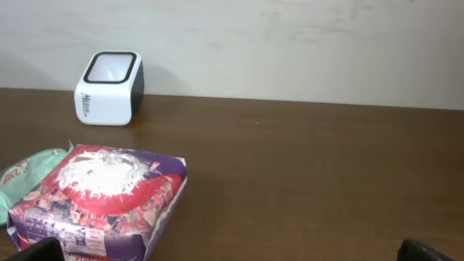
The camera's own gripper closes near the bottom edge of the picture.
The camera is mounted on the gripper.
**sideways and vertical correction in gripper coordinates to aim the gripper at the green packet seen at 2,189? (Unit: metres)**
left: 0.223 / down: 0.111

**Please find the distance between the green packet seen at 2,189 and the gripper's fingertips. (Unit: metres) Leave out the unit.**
0.318

